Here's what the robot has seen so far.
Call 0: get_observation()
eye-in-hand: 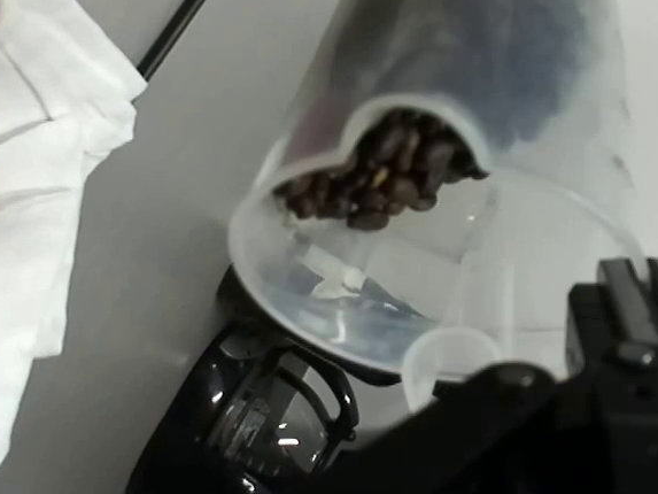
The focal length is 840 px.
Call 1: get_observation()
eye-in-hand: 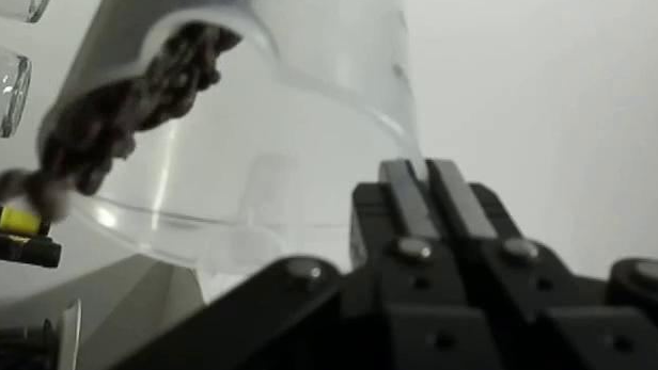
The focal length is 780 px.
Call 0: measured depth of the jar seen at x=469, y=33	16.5 centimeters
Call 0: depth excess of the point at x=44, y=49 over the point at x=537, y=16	22.2 centimeters
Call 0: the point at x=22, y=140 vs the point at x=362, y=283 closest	The point at x=362, y=283
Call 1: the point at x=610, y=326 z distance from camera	10.5 centimeters
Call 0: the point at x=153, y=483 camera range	119.7 centimeters
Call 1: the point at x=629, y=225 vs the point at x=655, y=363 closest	The point at x=655, y=363
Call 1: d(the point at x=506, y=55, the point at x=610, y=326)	125.0 centimeters
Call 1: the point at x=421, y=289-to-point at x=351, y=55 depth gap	4.3 centimeters
